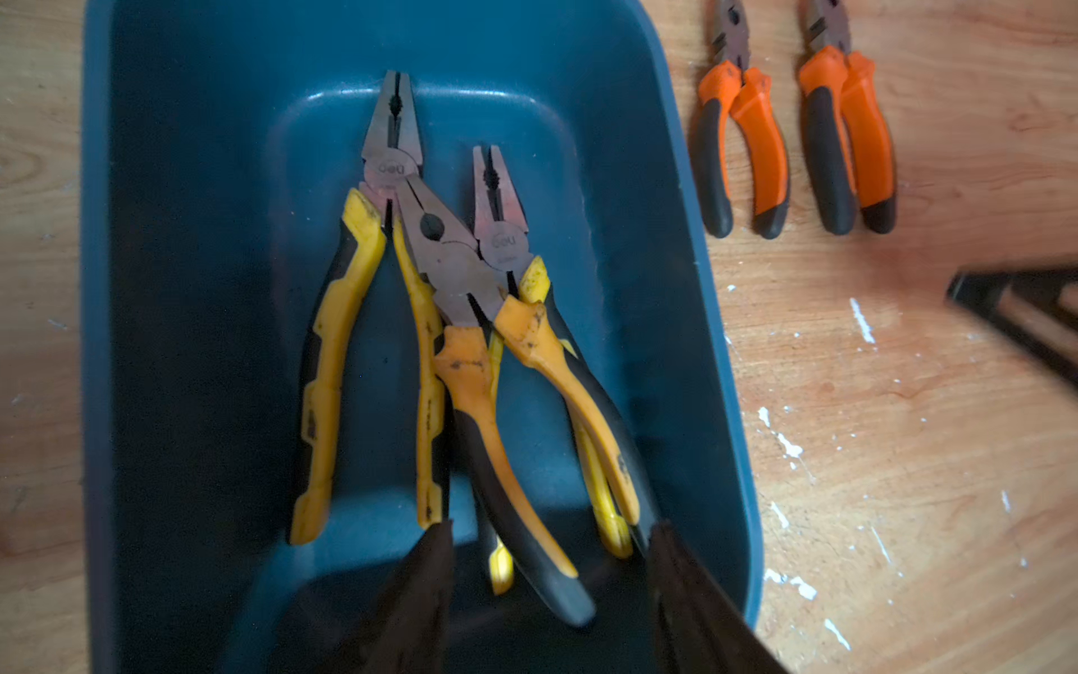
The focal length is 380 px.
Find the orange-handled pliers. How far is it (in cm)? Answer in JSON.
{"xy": [851, 162], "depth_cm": 23.0}
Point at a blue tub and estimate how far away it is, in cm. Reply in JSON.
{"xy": [230, 101], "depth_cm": 13.3}
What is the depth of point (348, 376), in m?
0.151
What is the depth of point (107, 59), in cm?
9.2
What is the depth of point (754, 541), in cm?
11.9
